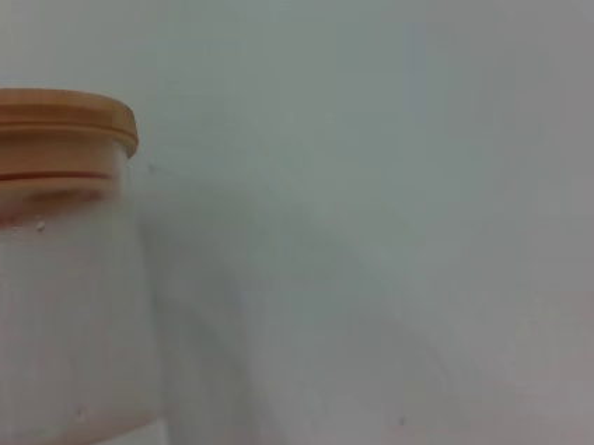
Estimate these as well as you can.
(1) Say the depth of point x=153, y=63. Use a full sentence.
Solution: In this image, the depth of point x=153, y=63 is roughly 467 mm.
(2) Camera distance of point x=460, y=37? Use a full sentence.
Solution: In this image, the depth of point x=460, y=37 is roughly 421 mm.
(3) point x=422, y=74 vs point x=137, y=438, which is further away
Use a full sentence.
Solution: Ranking point x=422, y=74 and point x=137, y=438 by depth, the farther comes out as point x=422, y=74.
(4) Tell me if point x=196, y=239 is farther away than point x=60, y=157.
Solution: yes
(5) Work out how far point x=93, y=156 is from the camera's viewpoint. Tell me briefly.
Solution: The scene depth at point x=93, y=156 is 332 mm.
